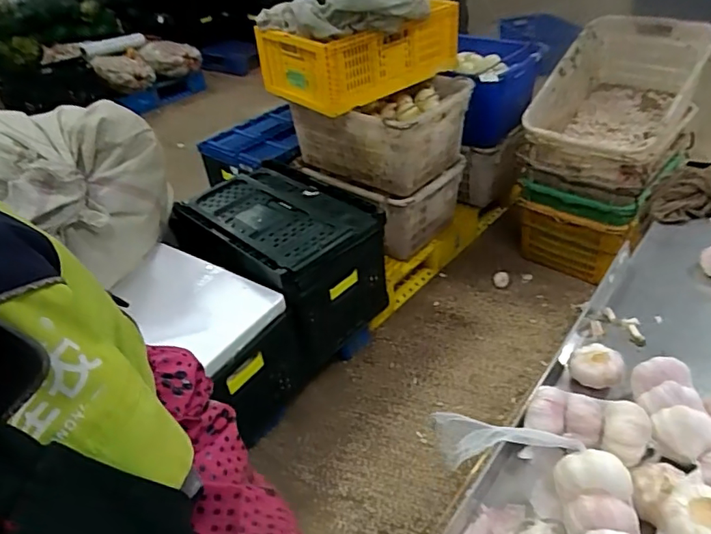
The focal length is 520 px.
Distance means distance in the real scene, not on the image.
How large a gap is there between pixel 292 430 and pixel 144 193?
83.8cm

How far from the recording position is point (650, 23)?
67.80 inches

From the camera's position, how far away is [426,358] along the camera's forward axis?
1819 mm

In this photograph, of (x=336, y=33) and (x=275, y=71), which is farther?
(x=275, y=71)

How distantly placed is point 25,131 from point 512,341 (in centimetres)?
157.9

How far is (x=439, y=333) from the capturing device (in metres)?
1.898

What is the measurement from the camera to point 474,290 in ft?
6.745

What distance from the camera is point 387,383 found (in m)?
1.763

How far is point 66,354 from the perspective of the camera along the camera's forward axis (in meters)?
0.217

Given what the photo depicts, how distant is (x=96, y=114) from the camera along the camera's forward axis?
124.1cm

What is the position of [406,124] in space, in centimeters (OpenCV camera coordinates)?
(15.8, -43.9, 159.7)

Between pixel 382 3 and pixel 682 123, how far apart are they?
116.1 cm

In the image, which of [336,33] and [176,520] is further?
[336,33]

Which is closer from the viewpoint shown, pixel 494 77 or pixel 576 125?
pixel 494 77

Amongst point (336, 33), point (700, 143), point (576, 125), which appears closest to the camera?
point (336, 33)

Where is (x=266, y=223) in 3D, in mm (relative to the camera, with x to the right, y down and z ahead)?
(-265, -131, 1543)

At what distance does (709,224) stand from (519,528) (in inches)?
26.08

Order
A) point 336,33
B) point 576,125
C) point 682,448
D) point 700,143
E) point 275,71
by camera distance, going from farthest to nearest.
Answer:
1. point 700,143
2. point 576,125
3. point 275,71
4. point 336,33
5. point 682,448

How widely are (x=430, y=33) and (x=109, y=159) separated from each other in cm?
109.3

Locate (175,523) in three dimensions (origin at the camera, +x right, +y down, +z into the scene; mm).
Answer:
(-88, 126, 254)

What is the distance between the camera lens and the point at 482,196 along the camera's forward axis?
2.182m

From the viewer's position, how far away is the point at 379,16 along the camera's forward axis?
4.950 feet

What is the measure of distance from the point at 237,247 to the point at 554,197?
44.33 inches
